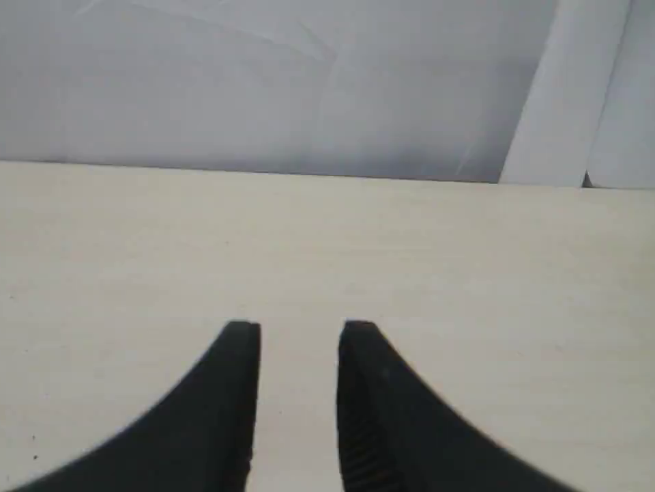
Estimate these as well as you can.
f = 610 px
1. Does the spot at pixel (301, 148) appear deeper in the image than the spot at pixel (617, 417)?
Yes.
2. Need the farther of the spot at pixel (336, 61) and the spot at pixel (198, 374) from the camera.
The spot at pixel (336, 61).
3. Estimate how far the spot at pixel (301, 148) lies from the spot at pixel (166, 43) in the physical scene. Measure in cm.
18.4 cm.
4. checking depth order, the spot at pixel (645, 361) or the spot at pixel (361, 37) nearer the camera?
The spot at pixel (645, 361).
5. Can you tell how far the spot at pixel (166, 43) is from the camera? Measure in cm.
61.5 cm.
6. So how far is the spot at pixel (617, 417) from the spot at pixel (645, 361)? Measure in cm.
7.4 cm.
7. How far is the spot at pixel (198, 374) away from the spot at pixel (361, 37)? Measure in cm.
59.4 cm.
